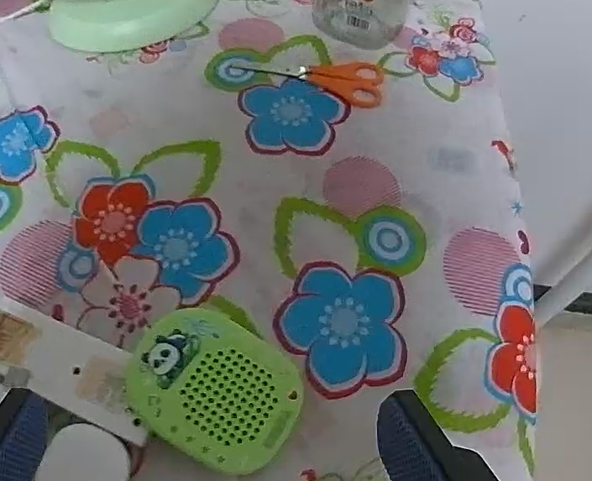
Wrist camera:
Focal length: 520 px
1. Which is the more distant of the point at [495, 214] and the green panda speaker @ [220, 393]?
The point at [495, 214].
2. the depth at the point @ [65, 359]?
0.259 m.
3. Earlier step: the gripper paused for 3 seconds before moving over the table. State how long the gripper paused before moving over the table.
3 seconds
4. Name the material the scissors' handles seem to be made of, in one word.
Plastic
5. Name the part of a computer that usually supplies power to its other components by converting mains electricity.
The power supply unit
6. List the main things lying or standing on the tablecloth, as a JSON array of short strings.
["orange-handled scissors", "green device with a panda picture", "clear container", "light green rounded object", "long white object", "rounded white object"]
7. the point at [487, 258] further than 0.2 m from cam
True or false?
True.
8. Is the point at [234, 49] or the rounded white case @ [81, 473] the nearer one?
The rounded white case @ [81, 473].
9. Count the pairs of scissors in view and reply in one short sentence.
There is one pair of scissors.
